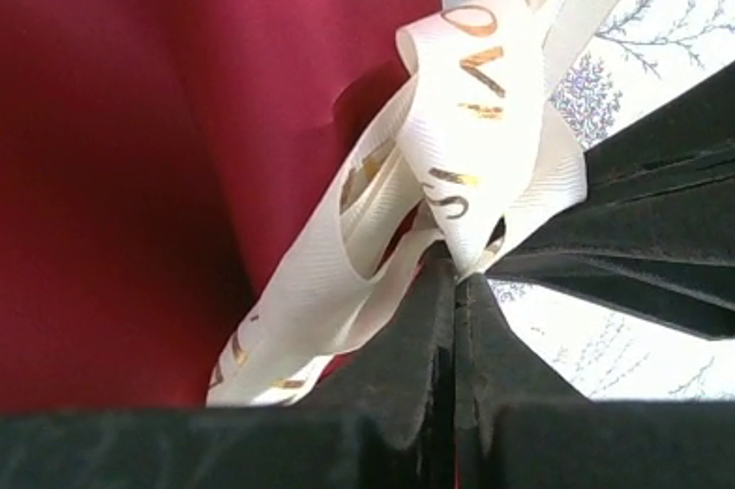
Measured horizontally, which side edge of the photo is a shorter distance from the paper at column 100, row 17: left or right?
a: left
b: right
a: left
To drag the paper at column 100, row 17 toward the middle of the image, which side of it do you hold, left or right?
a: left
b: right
b: right
